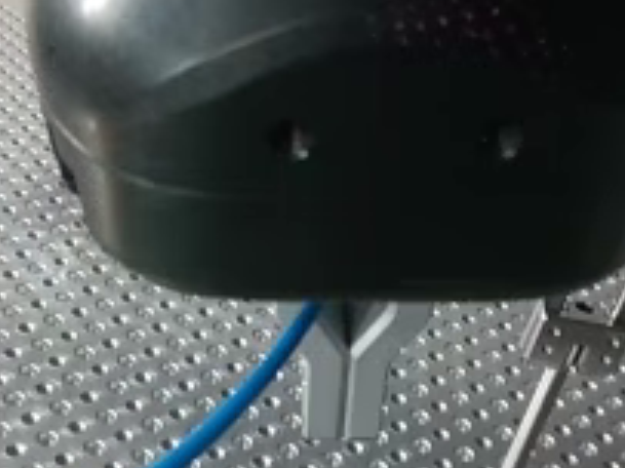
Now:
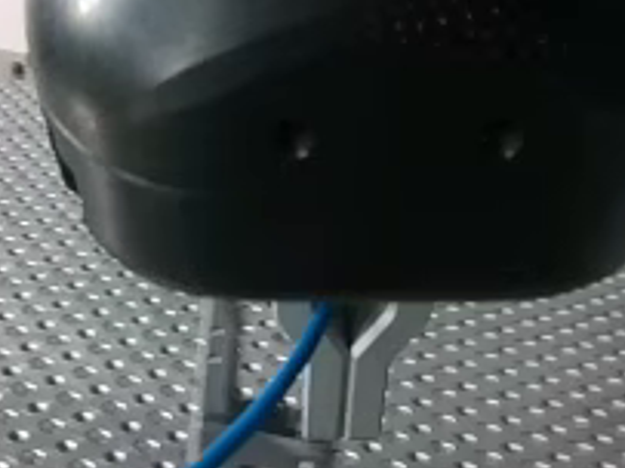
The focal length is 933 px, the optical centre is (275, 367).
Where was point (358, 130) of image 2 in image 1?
on the gripper
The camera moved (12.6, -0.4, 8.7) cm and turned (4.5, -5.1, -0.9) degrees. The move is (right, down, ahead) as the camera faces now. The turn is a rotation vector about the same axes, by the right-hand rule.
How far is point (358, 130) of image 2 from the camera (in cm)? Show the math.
In image 1: it moves with the camera, so can't triangulate
Estimated depth ≈ 7.6 cm
